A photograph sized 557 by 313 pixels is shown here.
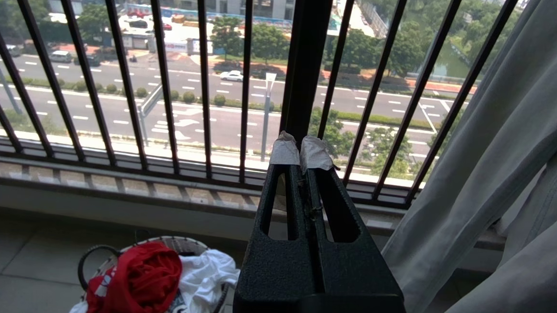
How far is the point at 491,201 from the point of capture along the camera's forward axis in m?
0.29

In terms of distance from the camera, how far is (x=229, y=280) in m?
0.80

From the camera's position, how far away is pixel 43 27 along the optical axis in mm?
942

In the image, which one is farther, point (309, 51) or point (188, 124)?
point (188, 124)

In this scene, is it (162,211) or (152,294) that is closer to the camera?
(152,294)

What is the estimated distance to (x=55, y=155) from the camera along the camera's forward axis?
4.049 ft

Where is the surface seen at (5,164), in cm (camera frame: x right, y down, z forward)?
(-109.8, 3.1, 123.5)

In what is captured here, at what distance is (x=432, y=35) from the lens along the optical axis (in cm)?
79.7

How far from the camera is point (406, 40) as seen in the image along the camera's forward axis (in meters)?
0.81

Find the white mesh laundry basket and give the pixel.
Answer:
[174, 244]

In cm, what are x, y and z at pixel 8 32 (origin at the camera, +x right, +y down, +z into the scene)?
(-85.1, -39.0, 97.2)

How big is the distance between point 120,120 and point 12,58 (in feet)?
1.24

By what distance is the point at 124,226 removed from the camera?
4.286 feet

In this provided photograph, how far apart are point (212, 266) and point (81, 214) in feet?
2.63

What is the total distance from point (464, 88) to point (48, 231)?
5.208 feet

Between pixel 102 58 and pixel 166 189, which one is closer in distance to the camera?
pixel 102 58

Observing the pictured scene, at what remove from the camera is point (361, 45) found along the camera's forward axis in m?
0.84

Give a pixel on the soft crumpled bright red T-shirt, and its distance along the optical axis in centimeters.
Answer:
[141, 280], 71.8 centimeters

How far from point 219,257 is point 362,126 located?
23.06 inches
